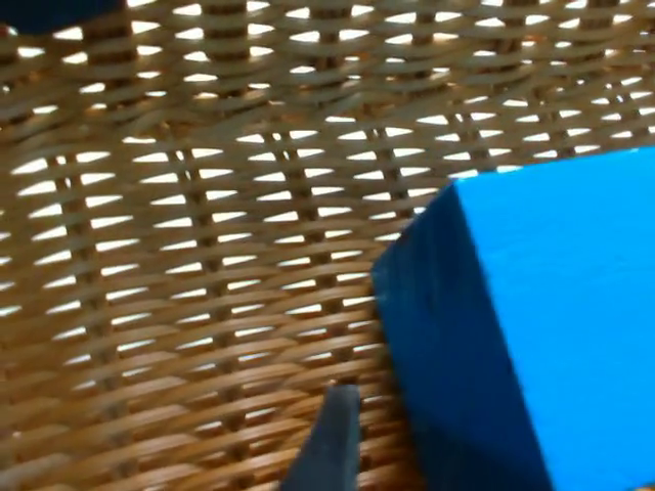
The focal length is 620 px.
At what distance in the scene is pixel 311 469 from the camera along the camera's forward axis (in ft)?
0.285

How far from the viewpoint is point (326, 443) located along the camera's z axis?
93 mm

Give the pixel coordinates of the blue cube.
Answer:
(533, 327)

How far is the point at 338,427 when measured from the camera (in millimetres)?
98
